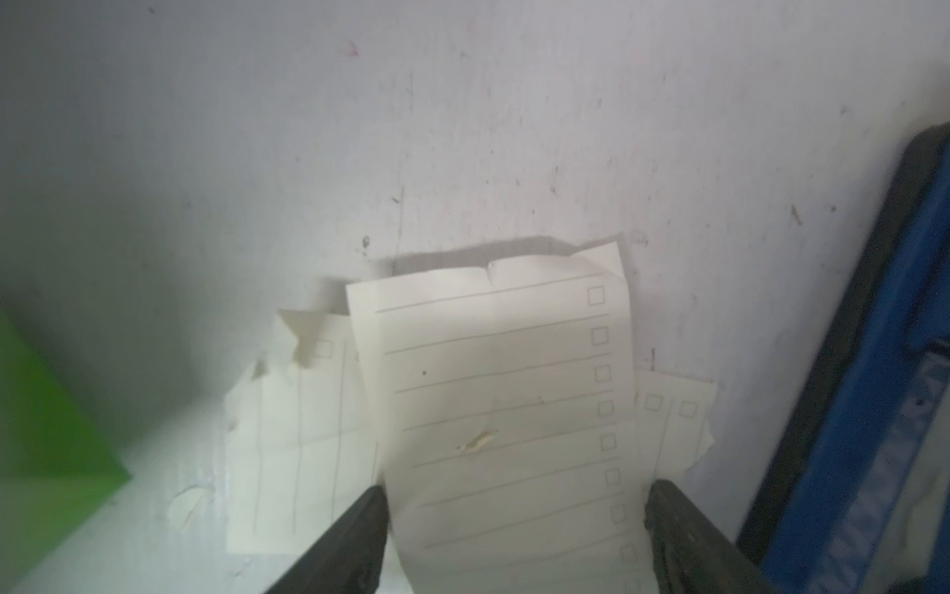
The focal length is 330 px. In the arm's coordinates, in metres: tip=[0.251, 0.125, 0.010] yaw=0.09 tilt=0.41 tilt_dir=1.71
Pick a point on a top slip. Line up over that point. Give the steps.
Top slip: pixel (504, 401)
Where the gripper would land: (511, 499)
Gap right in the image ≈ -0.003 m
Gap up in the image ≈ 0.027 m
Image right, in the arm's axes = (cos(yaw), sin(yaw)) = (cos(0.09), sin(0.09)) = (0.996, 0.090)
Image up, in the arm's axes = (-sin(yaw), cos(yaw)) = (-0.090, 0.996)
Move = gap right * image right + gap up * image up = -0.003 * (0.996, 0.090) + 0.027 * (-0.090, 0.996) = (-0.005, 0.027) m
Goal = tip + move = (0.251, 0.125) + (-0.005, 0.027) = (0.246, 0.152) m
Distance to move = sqrt((-0.005)^2 + 0.027^2) = 0.027 m
Lined up already (within 0.02 m)? 0.027 >= 0.02, so no
